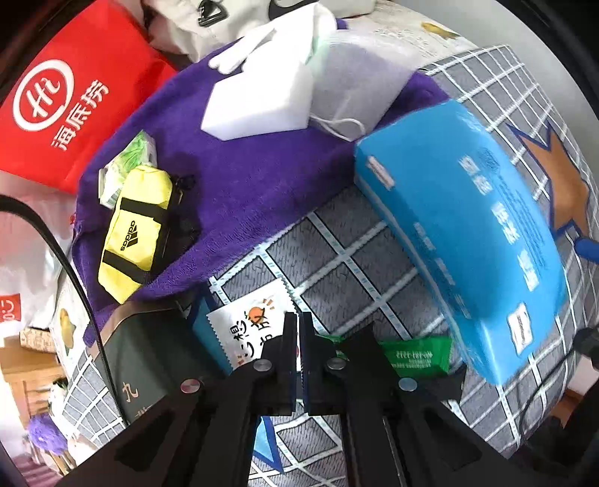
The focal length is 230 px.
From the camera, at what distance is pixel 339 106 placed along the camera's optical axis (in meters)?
0.140

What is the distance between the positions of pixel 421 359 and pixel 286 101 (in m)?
0.194

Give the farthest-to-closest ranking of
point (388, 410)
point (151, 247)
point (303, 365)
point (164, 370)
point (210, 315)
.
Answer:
point (210, 315) > point (151, 247) > point (164, 370) > point (303, 365) > point (388, 410)

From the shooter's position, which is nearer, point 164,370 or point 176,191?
point 164,370

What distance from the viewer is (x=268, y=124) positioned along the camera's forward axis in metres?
0.139

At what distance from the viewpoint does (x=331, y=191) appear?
0.482 feet

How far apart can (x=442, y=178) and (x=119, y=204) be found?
233mm

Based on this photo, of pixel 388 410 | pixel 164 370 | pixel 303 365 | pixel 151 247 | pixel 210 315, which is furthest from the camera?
pixel 210 315

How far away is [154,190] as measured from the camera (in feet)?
0.480

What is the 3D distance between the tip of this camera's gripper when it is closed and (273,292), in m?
0.033

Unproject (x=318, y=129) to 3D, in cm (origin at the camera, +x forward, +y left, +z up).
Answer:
(15.7, -1.7, 10.2)

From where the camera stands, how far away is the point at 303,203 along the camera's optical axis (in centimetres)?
14.2

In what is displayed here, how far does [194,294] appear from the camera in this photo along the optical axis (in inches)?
6.54

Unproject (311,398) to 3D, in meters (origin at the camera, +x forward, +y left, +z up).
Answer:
(0.065, -0.005, -0.045)

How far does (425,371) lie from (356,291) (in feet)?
0.257

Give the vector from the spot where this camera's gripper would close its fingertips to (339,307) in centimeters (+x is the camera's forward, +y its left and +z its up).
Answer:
(2.0, -2.9, 0.3)

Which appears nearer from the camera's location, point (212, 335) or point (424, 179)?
point (424, 179)

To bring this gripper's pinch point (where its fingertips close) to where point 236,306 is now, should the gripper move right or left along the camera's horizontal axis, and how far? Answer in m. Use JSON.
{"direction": "left", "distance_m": 0.043}

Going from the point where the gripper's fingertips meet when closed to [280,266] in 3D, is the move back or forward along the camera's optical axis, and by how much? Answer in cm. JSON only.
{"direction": "forward", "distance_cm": 2.9}

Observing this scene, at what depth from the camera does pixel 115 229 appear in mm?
150

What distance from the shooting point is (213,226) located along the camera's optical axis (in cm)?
16.6

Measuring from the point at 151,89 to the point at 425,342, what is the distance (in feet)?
1.194

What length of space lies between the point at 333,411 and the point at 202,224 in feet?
0.510

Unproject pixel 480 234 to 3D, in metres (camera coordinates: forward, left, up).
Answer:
(0.084, -0.090, 0.013)

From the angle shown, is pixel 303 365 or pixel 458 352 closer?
pixel 303 365

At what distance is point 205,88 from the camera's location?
0.182m

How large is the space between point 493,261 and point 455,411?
0.433 feet
